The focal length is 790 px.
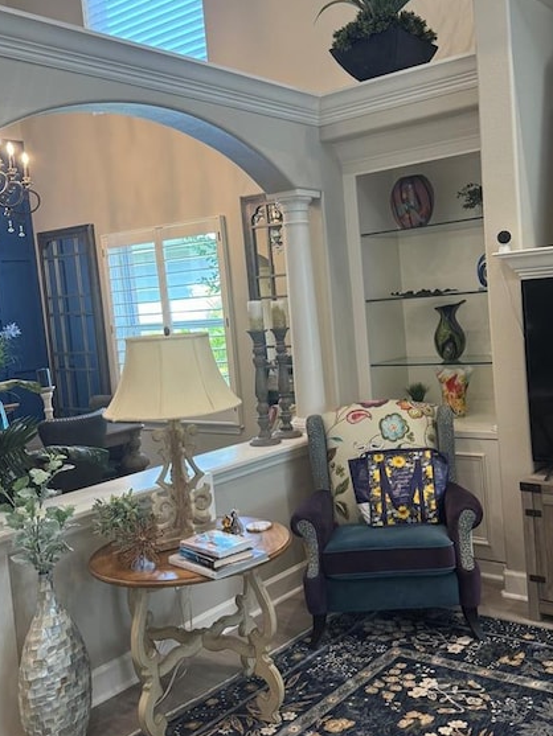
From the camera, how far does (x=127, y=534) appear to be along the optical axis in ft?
9.72

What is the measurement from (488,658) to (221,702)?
107cm

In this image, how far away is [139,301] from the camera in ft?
20.9

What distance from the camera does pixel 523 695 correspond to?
9.28ft

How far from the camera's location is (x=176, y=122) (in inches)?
144

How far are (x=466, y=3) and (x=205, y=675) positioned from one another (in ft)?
12.2

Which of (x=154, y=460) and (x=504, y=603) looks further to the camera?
(x=154, y=460)

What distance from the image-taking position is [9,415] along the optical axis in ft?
23.4

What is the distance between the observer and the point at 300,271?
4321mm

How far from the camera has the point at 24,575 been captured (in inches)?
116

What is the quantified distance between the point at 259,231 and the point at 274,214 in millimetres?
248

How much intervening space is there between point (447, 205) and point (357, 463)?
1687 mm

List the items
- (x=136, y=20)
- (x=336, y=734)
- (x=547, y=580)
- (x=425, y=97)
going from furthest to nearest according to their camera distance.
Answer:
(x=136, y=20), (x=425, y=97), (x=547, y=580), (x=336, y=734)

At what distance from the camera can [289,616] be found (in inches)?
149

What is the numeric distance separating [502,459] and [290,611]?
1.26 metres

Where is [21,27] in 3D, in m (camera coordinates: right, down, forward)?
(-0.90, -1.22, 2.86)

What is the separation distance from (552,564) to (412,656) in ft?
2.36

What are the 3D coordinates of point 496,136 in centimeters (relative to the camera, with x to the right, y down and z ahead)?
(97, -102, 341)

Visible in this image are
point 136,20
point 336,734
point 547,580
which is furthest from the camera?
point 136,20

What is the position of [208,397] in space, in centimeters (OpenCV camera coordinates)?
(-24, 10, 284)

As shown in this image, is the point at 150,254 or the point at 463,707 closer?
the point at 463,707

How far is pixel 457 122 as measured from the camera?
13.1 ft

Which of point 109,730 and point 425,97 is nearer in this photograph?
point 109,730
